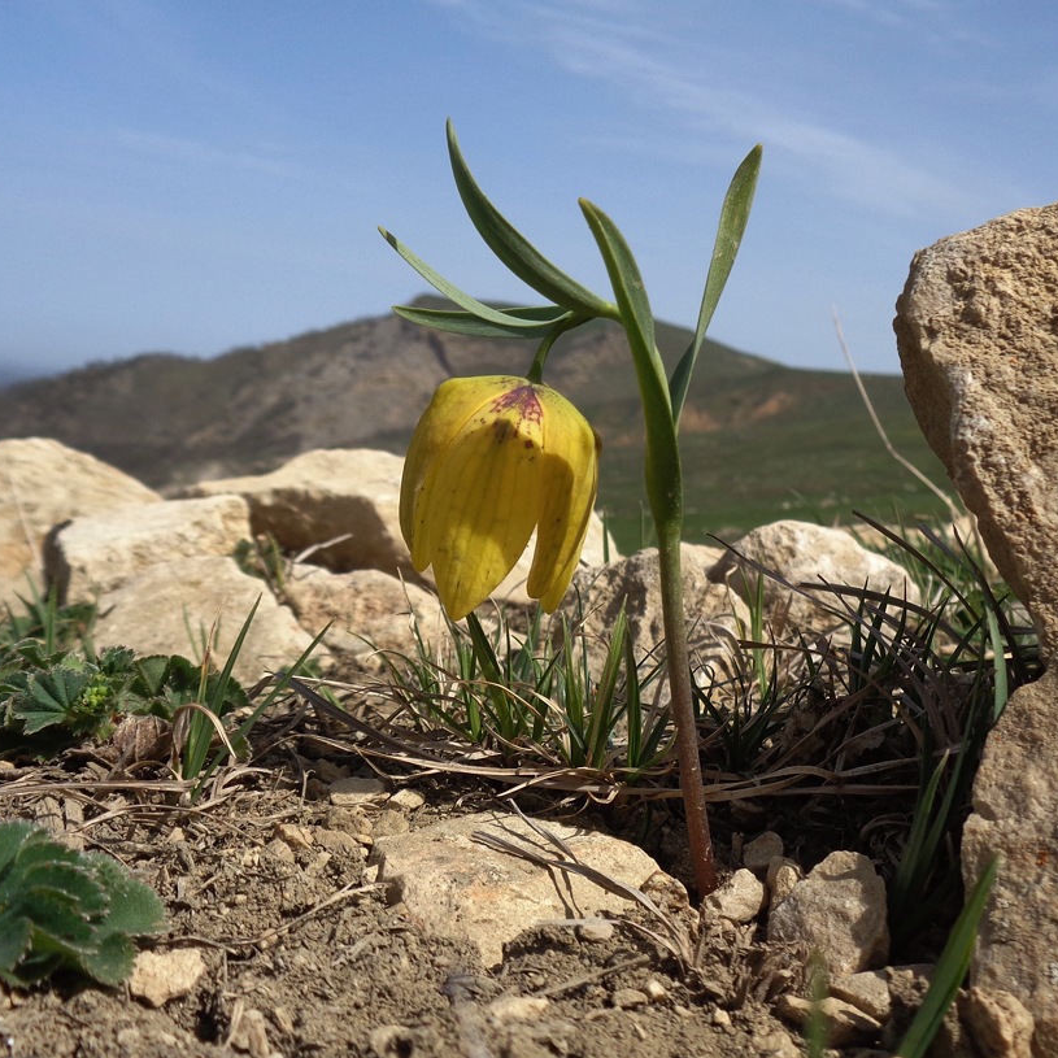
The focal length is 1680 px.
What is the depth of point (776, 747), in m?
0.282
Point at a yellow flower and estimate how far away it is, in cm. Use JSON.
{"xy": [497, 487], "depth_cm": 22.1}
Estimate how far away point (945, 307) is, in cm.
25.0
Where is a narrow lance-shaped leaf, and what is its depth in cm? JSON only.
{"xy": [644, 371], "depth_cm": 20.8}
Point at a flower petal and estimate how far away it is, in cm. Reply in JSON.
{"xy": [484, 496], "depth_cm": 22.1}
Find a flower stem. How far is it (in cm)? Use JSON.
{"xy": [684, 708], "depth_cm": 23.4}
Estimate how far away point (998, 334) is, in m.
0.247
